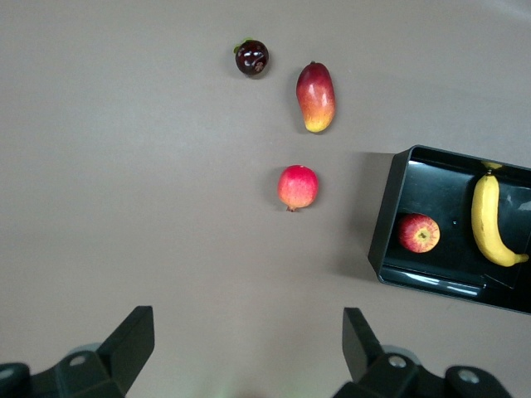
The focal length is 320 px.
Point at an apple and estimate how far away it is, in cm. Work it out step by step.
Pixel: (419, 232)
Opposite edges: (397, 232), (439, 232)
Span in pixels = 439 − 397 = 42 px
Real span ≈ 7.2 cm
Distance = focal length × real span / span in pixels = 320 × 7.2 / 42 = 54.9 cm
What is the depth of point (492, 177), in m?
0.592
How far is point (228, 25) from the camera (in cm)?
61.0
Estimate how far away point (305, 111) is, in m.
0.584
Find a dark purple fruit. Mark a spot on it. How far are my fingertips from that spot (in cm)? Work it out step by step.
Where the fingertips would meet: pixel (248, 324), depth ≈ 16.4 cm
Dark purple fruit: pixel (251, 53), depth ≈ 56.8 cm
Forward = object depth − fingertip depth = 56.8 − 16.4 = 40.4 cm
Right of the fingertips ≈ -1.9 cm
Down from the fingertips ≈ -32.7 cm
Straight-line distance = √(forward² + right² + down²) = √(40.4² + (-1.9)² + (-32.7)²) = 52.0 cm
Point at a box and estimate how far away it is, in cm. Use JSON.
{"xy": [432, 182], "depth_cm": 63.0}
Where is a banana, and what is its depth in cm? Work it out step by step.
Pixel: (491, 245)
Opposite edges: (476, 185), (509, 266)
Span in pixels = √((509 − 476)² + (266 − 185)²) = 87 px
Real span ≈ 16.9 cm
Distance = focal length × real span / span in pixels = 320 × 16.9 / 87 = 62.2 cm
